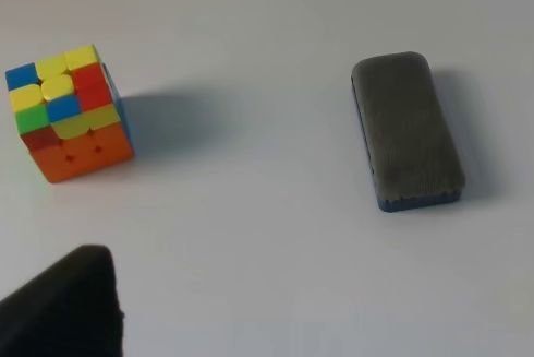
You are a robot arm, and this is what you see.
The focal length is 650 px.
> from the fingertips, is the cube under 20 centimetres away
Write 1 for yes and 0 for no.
0
